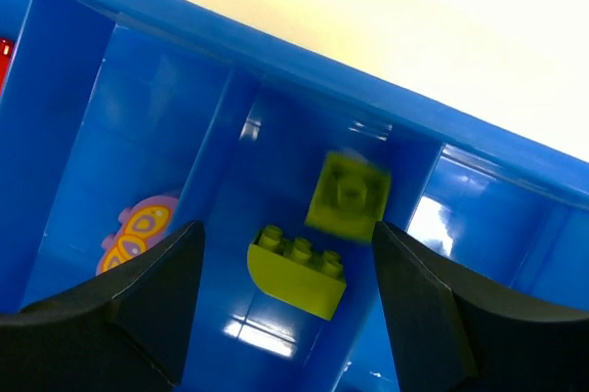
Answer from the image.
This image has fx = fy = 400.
Distance from the fingertips to the yellow-green lego at (293, 273): thirty-nine millimetres.
